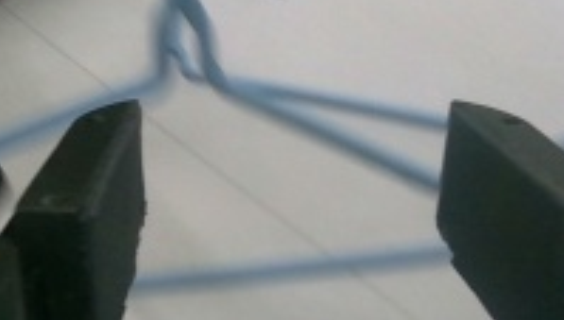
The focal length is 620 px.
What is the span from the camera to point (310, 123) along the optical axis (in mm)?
254

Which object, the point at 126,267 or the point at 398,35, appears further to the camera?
the point at 398,35

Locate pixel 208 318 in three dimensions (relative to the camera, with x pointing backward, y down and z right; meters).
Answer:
(-0.204, 0.052, -0.024)

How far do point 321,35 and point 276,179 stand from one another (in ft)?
0.279

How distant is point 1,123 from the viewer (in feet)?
0.850

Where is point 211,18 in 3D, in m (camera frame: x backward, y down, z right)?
(-0.297, -0.070, -0.035)

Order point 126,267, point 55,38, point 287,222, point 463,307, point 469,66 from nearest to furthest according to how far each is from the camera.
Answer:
point 126,267, point 463,307, point 287,222, point 469,66, point 55,38

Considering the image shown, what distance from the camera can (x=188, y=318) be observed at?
0.669ft

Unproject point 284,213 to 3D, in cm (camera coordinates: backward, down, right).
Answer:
(-22.8, 1.9, 0.1)

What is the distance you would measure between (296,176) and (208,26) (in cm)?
9.1

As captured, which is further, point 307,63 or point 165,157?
point 307,63

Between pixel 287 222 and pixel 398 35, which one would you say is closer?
pixel 287 222

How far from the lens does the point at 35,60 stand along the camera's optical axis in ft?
0.927

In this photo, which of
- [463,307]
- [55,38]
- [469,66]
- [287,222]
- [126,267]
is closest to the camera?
[126,267]

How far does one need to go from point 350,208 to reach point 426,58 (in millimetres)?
87

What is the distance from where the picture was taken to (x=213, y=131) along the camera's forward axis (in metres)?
0.253

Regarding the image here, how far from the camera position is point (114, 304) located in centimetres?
8.2

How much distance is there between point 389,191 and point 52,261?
17.5 cm

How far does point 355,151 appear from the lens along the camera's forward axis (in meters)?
0.245

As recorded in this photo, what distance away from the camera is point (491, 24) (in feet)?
0.943

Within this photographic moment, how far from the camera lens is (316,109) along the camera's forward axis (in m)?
0.259

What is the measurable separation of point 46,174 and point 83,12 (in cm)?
24.9

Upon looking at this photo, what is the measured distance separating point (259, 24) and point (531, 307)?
0.232m
